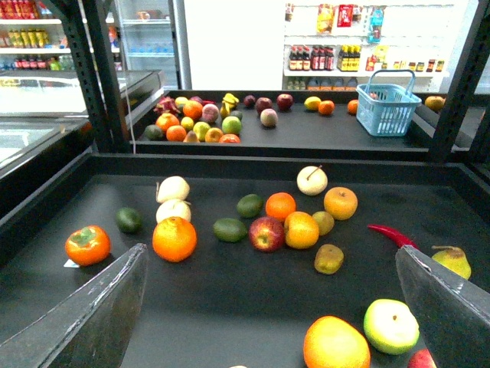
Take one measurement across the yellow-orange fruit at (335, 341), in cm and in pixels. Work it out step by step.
Real size ≈ 9.3 cm
Opposite edges: (303, 341), (367, 341)
Size in the image = 367 − 303 = 64 px
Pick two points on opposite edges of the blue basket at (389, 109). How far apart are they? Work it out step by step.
Real size ≈ 27.8 cm
Opposite edges: (358, 103), (421, 103)
Size in the image = 421 − 358 = 63 px
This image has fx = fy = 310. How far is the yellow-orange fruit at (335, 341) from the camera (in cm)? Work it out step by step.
Distance = focal length × real size / size in the image = 310 × 9.3 / 64 = 45.0 cm
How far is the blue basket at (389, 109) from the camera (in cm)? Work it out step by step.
Distance = focal length × real size / size in the image = 310 × 27.8 / 63 = 136.8 cm
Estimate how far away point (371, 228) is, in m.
0.772
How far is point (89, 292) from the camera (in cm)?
7.5
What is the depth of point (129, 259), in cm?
8.8
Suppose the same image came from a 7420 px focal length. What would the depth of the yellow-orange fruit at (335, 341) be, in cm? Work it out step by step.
Distance = focal length × real size / size in the image = 7420 × 9.3 / 64 = 1078.2 cm
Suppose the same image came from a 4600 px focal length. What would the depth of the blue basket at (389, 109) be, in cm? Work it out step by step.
Distance = focal length × real size / size in the image = 4600 × 27.8 / 63 = 2029.8 cm
